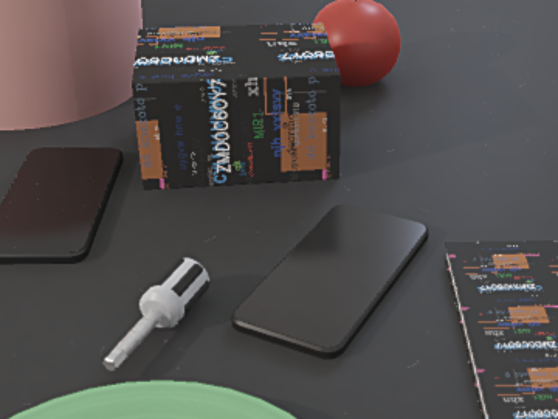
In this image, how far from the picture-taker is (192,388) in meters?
0.484

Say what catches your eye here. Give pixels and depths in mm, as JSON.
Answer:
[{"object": "phone", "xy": [330, 281], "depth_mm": 574}, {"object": "box", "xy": [236, 104], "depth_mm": 658}, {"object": "screwdriver", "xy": [163, 304], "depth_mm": 538}, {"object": "pot", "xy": [31, 28], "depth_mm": 732}]

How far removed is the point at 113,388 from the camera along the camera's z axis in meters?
0.486

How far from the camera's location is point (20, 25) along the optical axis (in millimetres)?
729

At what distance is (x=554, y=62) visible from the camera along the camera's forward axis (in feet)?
2.867

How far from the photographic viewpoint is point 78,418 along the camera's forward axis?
474 millimetres

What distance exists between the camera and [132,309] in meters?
0.570

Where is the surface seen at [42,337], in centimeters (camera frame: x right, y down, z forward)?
(-13.2, 7.2, 55.1)

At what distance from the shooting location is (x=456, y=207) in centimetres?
65.8

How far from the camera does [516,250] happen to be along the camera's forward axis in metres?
0.591
